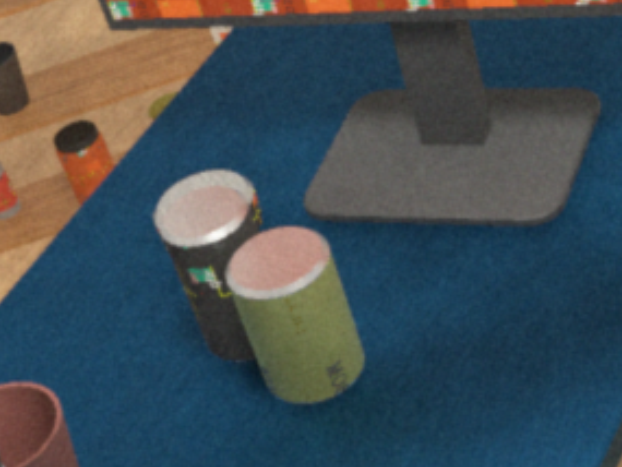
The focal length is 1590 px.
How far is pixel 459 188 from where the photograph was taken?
126.8cm

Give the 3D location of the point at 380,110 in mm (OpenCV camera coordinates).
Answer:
(60, -106, 1382)

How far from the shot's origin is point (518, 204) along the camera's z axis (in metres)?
1.233

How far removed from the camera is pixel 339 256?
1257mm

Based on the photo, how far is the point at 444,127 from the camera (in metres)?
1.307

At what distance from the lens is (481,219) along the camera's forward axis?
4.049 ft

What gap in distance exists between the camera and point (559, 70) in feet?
4.512

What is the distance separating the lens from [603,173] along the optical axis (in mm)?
1251

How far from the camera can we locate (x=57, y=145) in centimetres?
250.4

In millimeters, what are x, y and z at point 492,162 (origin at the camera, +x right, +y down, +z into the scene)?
(145, -57, 1283)

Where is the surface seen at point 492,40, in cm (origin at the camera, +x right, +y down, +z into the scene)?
(16.2, -17.2, 144.0)

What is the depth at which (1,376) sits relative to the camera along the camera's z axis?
1251mm
